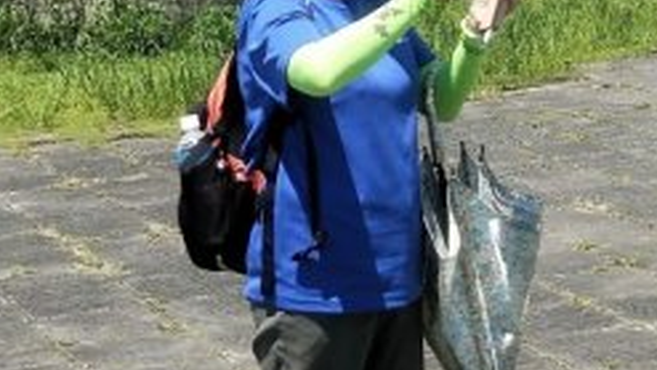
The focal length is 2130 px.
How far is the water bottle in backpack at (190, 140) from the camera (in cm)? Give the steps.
Endpoints: (186, 113), (177, 170)
True span: about 9.4 cm
Span in pixels = sqrt((186 - 177)^2 + (170 - 113)^2) = 58 px
Distance from the camera = focal length * true span / span in pixels = 2130 * 9.4 / 58 = 345.2 cm
